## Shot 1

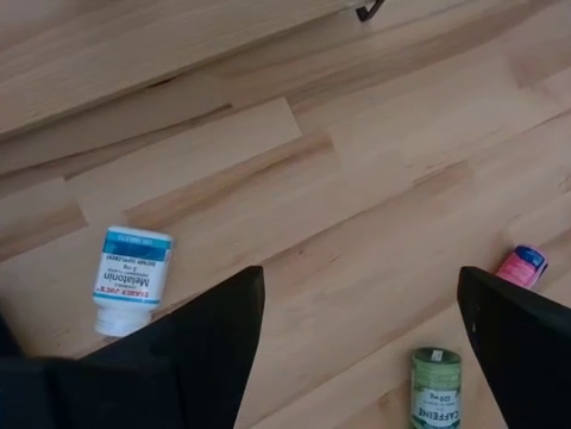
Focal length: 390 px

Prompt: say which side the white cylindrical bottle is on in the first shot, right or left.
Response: left

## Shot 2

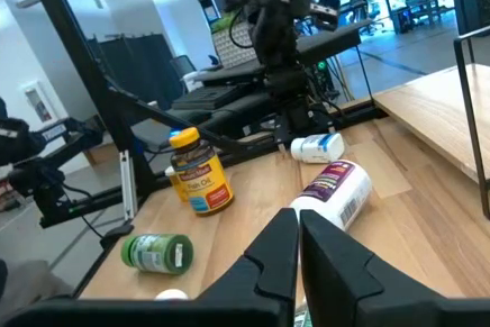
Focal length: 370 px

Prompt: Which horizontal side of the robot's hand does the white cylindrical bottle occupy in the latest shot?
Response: right

